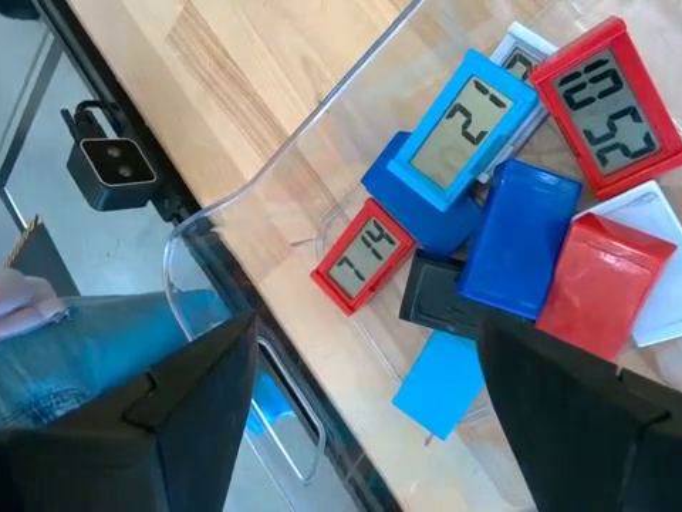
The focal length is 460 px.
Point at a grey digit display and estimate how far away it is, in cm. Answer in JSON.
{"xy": [610, 120], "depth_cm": 17.9}
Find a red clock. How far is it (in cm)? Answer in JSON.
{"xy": [591, 80], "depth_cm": 17.5}
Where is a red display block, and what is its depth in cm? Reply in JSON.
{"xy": [613, 258], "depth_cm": 17.8}
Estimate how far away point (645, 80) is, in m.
0.17
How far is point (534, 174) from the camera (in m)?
0.19
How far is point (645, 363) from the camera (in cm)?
21.1
